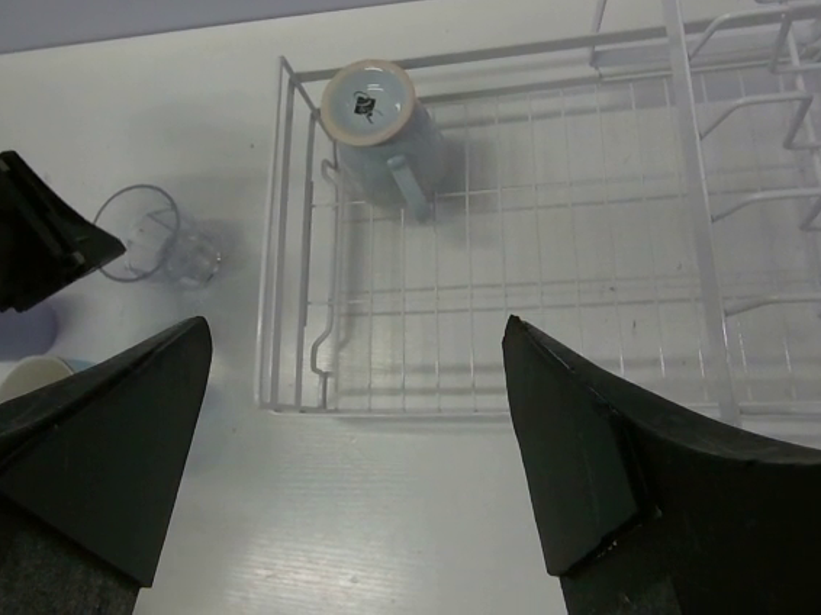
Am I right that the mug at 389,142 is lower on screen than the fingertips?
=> No.
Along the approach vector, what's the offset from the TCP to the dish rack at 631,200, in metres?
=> 0.264 metres from the fingertips.
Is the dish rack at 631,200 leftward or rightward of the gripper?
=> Should be right.
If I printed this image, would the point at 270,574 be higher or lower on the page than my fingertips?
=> The point at 270,574 is lower in the image.
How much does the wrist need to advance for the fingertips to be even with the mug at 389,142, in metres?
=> The mug at 389,142: 0.230 metres.
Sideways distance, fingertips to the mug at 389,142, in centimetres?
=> Around 1.4 centimetres right.
